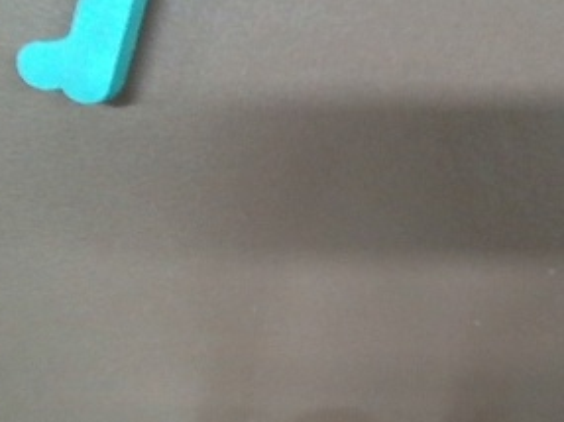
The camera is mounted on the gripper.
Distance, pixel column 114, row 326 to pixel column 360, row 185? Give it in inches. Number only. 2.2
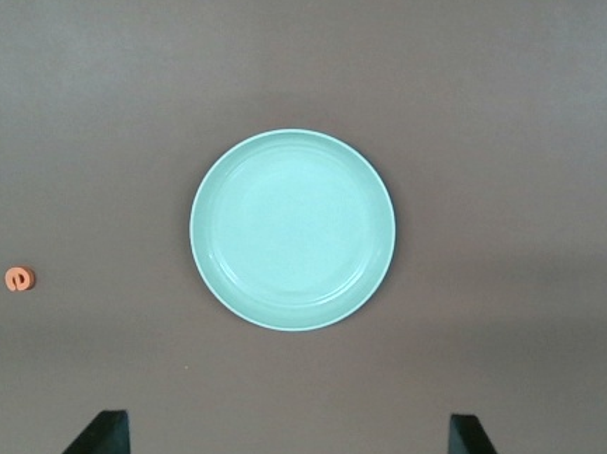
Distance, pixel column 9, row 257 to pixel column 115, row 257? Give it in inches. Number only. 4.4
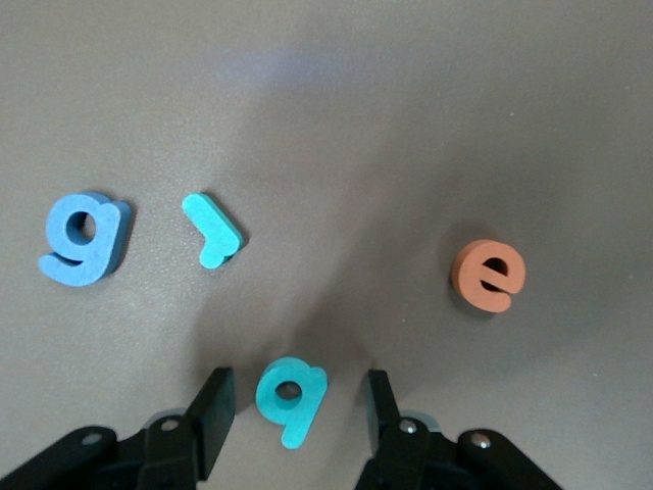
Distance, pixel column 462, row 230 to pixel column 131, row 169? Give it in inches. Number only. 4.9
